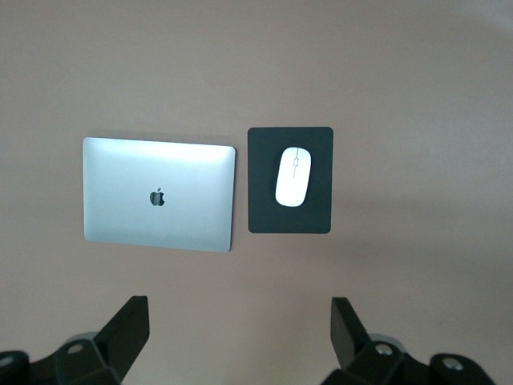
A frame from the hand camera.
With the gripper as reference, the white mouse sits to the right.
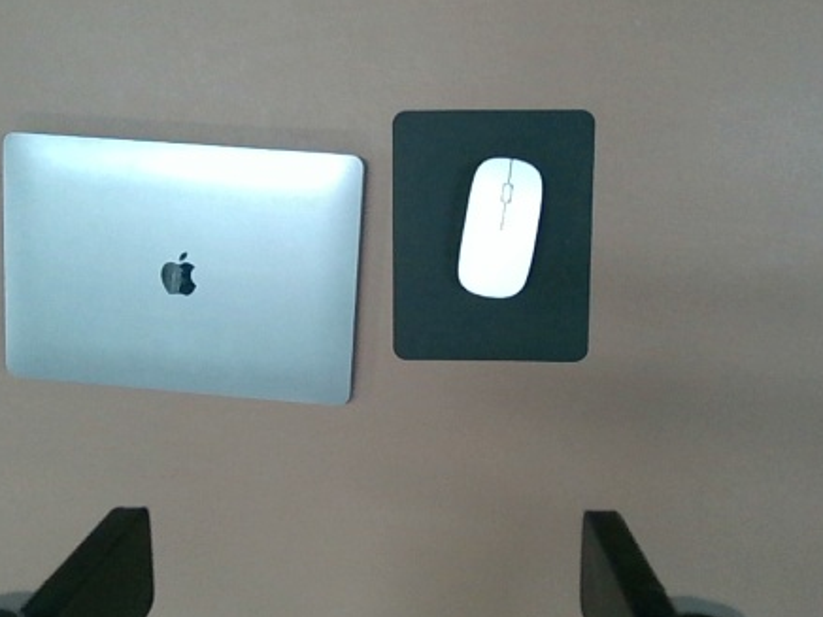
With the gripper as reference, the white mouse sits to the right.
